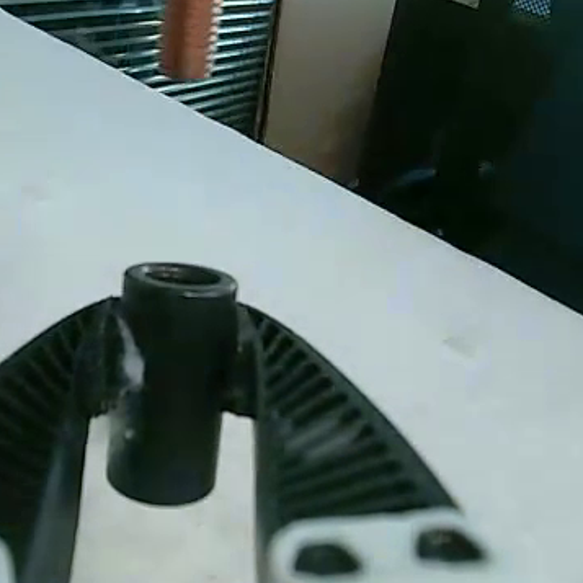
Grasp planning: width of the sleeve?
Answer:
2 cm
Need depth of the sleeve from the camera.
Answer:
12 cm
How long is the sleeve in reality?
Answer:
4 cm
